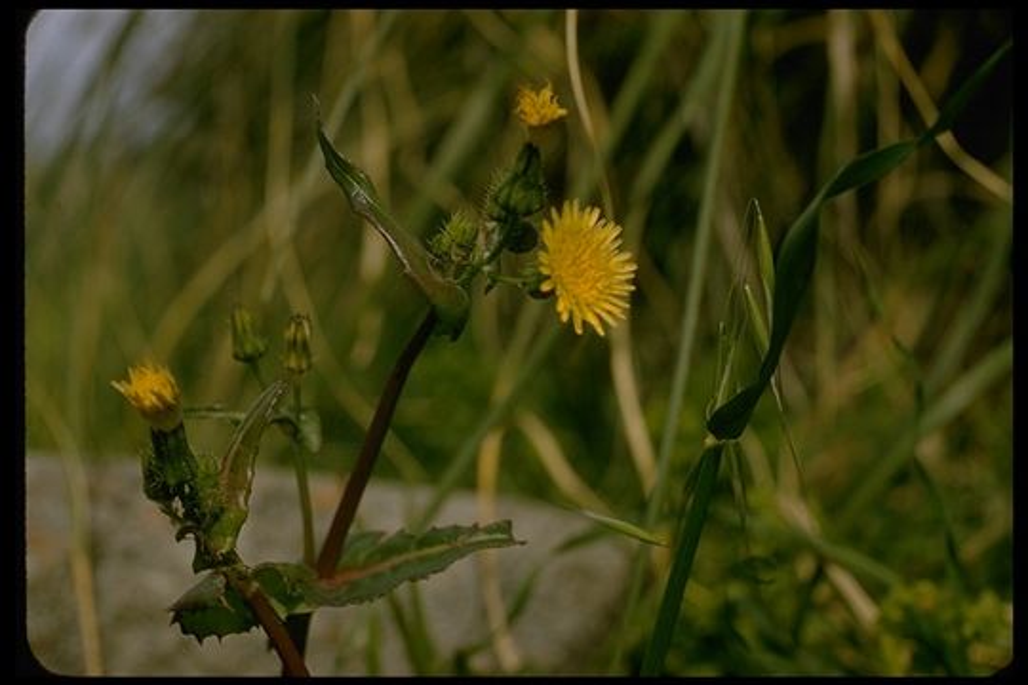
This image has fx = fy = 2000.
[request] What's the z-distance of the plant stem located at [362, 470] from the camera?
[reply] 47.6 cm
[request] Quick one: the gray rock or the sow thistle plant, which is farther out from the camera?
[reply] the gray rock
